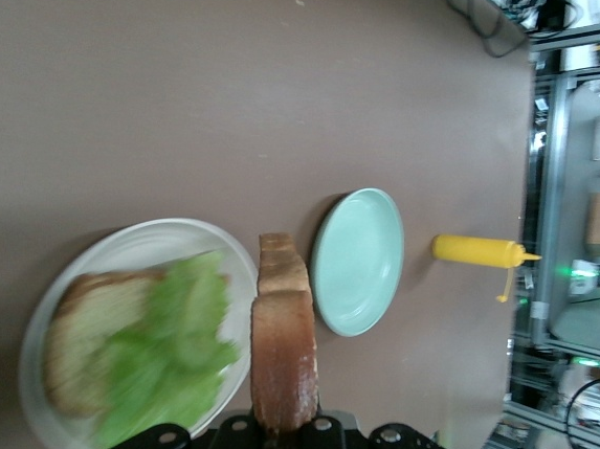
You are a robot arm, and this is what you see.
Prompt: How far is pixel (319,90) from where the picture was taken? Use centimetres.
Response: 49.2 cm.

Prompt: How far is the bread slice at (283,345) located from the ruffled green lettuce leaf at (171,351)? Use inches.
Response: 9.5 in.

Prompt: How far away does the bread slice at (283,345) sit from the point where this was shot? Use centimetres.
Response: 12.1 cm.

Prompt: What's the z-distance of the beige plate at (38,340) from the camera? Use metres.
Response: 0.281 m.

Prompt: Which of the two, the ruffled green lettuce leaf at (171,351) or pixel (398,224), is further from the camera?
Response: Pixel (398,224).

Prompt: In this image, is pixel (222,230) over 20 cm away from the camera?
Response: Yes.

